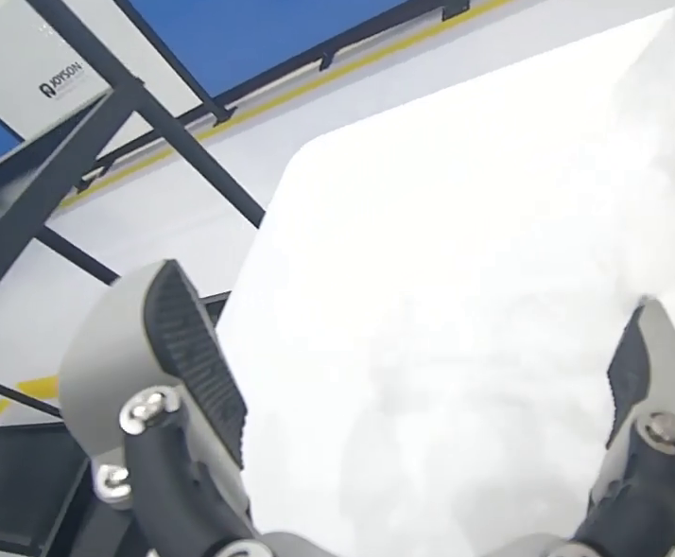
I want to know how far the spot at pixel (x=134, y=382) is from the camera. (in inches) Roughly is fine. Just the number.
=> 4
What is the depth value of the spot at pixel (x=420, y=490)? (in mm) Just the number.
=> 177
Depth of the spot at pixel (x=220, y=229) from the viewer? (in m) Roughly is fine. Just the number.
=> 1.91
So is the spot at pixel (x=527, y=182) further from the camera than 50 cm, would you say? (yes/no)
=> no
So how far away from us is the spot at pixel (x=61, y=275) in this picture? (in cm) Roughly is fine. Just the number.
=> 254
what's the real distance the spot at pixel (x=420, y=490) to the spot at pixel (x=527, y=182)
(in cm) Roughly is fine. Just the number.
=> 17
